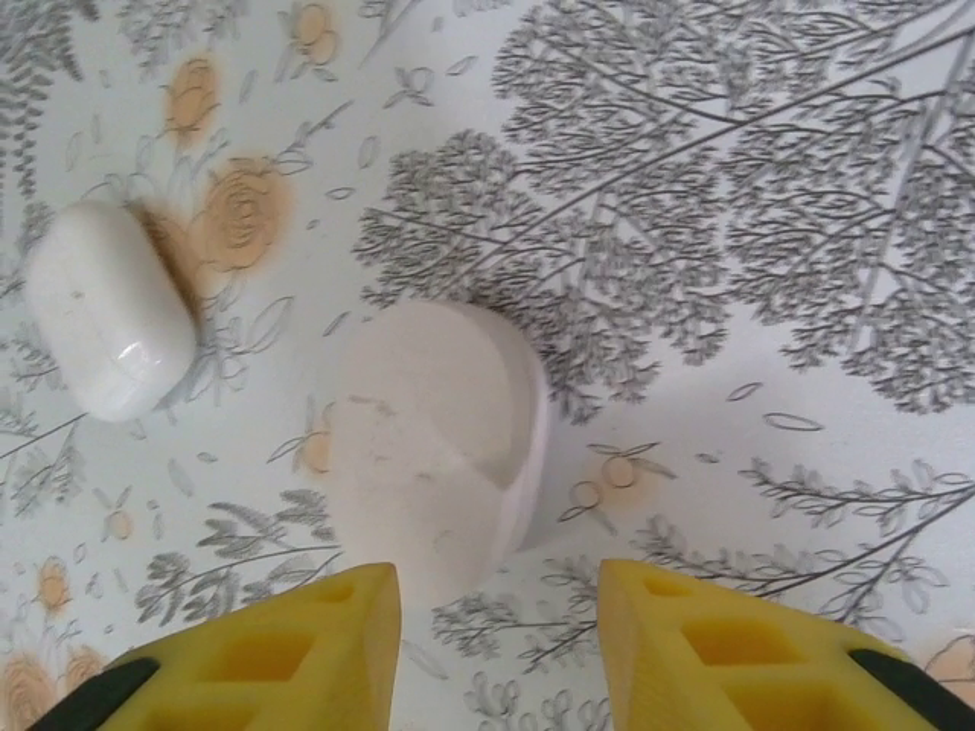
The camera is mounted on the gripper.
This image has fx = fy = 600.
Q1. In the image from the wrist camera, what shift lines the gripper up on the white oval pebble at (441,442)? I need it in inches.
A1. Left: 0.4 inches, then up: 0.5 inches.

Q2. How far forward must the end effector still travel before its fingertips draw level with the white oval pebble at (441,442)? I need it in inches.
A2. 0.9 inches.

